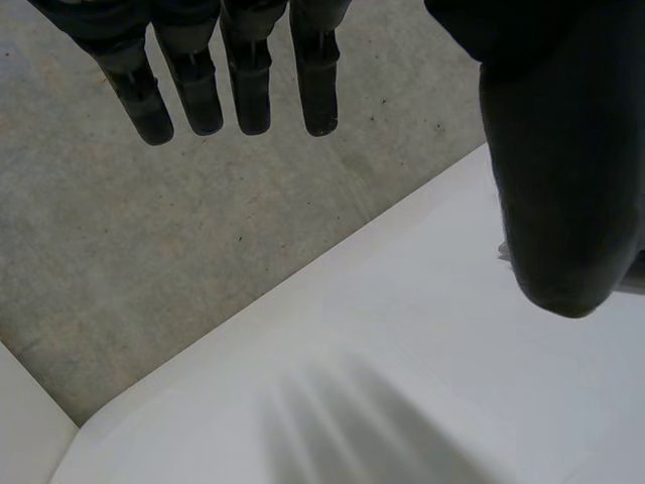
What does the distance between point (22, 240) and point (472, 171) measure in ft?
2.262

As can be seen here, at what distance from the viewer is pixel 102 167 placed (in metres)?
0.584

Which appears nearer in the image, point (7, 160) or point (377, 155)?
point (7, 160)

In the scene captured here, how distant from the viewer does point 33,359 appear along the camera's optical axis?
578 millimetres

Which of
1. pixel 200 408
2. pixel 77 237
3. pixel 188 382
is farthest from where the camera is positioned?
pixel 77 237

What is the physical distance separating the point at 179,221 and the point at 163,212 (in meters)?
0.027

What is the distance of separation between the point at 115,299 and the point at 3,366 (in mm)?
155

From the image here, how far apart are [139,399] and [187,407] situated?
0.543ft

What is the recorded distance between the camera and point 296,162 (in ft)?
2.200

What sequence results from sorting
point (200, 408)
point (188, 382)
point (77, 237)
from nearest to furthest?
point (200, 408) → point (188, 382) → point (77, 237)

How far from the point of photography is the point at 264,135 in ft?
2.133

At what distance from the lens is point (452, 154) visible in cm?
75.8

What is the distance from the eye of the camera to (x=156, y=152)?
60.4 cm

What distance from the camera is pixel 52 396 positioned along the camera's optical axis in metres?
0.587

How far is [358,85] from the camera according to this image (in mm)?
691

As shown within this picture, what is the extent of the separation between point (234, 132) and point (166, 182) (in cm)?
13.2

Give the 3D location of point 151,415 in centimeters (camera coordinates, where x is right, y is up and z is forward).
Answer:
(-19.2, -19.1, 44.0)

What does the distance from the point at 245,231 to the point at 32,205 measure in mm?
304

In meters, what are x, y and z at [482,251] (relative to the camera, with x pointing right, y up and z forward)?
(0.153, -0.006, 0.380)

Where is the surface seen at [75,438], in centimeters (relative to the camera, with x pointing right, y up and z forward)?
(-34.4, -26.8, 54.3)

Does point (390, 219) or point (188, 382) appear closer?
point (188, 382)

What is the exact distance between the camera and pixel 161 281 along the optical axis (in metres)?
0.622

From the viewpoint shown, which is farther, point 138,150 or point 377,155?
point 377,155
